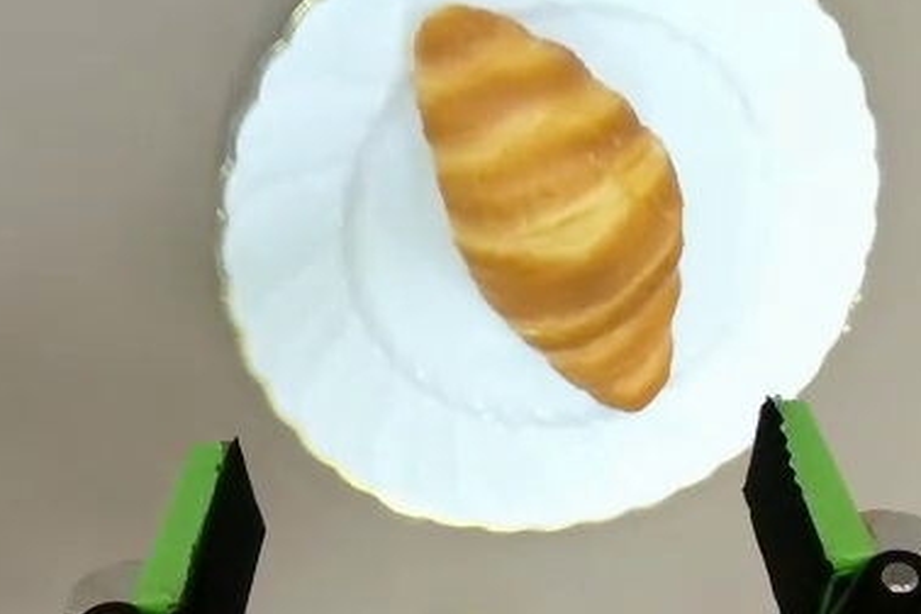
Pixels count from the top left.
Any idea how wide the croissant is?

67 mm

